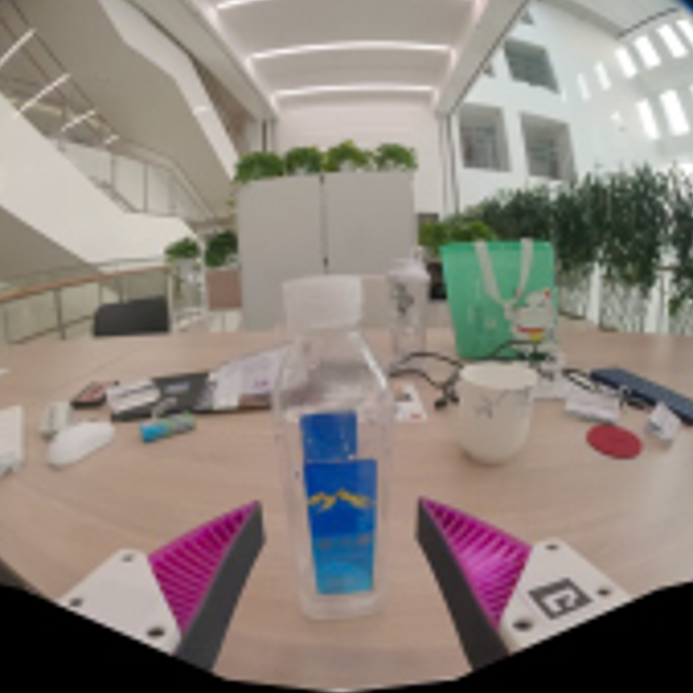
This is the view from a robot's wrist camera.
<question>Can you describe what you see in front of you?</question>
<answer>A clear plastic bottle with a blue label stands between two gripper fingers, with a white cup, a green bag, cables and other small items on the table behind it.</answer>
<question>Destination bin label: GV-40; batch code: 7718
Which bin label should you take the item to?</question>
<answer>Bin GV-40</answer>
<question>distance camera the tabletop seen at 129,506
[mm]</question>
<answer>285</answer>
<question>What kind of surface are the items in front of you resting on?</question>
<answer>They are resting on a light wood-look table.</answer>
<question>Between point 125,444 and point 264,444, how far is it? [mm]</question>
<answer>202</answer>
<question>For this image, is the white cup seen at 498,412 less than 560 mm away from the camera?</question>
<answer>Yes</answer>
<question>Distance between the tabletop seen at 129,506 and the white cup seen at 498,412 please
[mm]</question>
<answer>387</answer>
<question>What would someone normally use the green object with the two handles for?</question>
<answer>It is a bag, normally used for carrying things.</answer>
